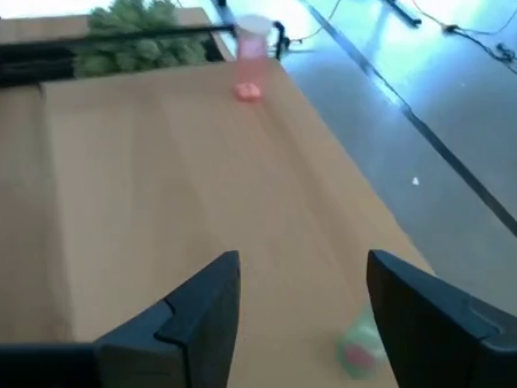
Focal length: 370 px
For the next grasp on the green bottle at pixel (361,346), shift left or shift right?
Answer: right
Range to the green bottle at pixel (361,346) (cm)? Digits only.
Answer: 18.4
